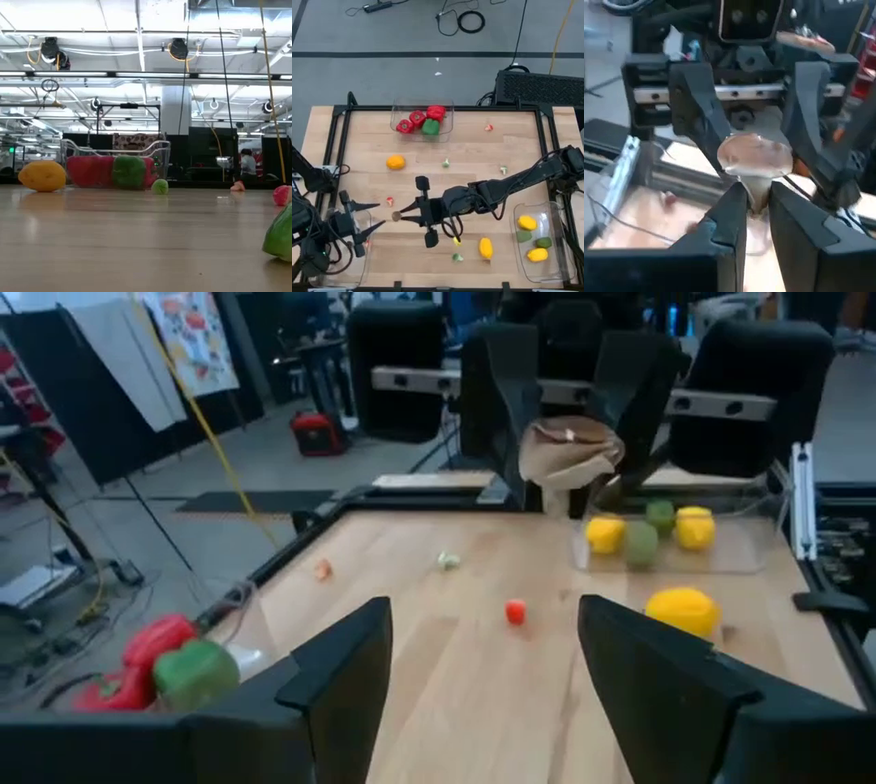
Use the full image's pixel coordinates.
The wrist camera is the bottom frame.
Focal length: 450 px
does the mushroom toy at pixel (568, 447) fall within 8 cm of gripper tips yep
